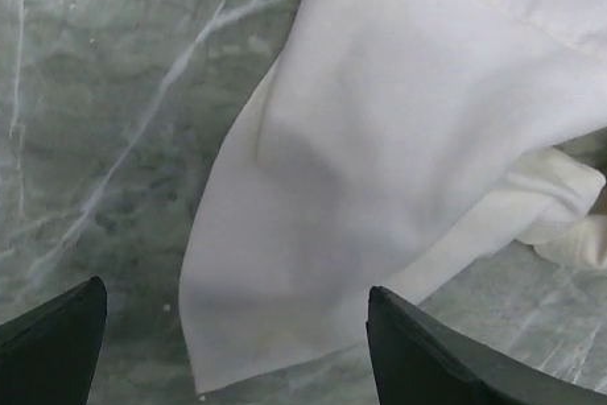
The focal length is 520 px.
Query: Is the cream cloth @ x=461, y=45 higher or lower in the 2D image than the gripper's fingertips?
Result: Higher
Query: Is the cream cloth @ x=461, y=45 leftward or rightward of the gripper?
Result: Right
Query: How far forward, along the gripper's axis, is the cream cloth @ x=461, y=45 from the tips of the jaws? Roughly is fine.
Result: 0.06 meters
